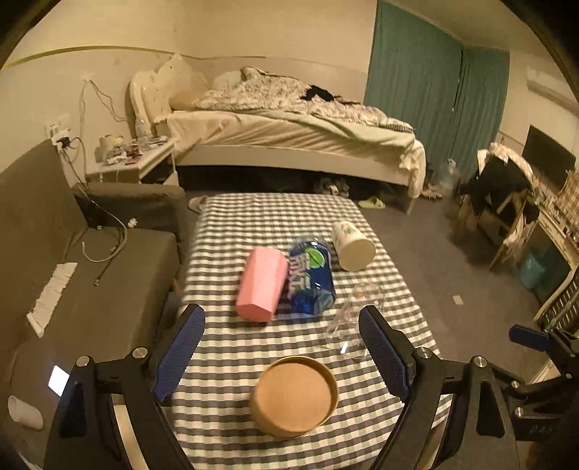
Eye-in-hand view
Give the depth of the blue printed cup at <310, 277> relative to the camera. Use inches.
11.5 in.
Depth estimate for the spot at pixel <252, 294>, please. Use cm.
27.8 cm.
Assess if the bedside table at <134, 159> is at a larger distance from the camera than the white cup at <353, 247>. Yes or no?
Yes.
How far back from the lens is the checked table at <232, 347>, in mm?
270 mm.
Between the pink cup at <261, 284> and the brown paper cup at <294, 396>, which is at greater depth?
The pink cup.
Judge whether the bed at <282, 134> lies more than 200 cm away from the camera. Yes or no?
No.
